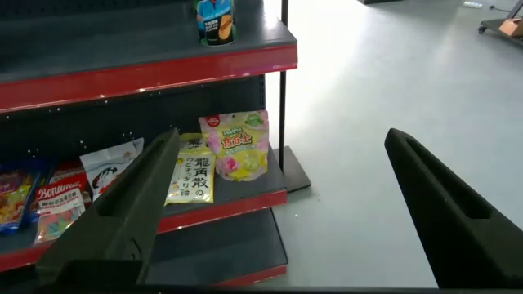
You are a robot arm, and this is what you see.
Before I do anything, I need to know how wide the packets is. Use cm. 14.9
What is the depth value of the packets in cm? 70.1
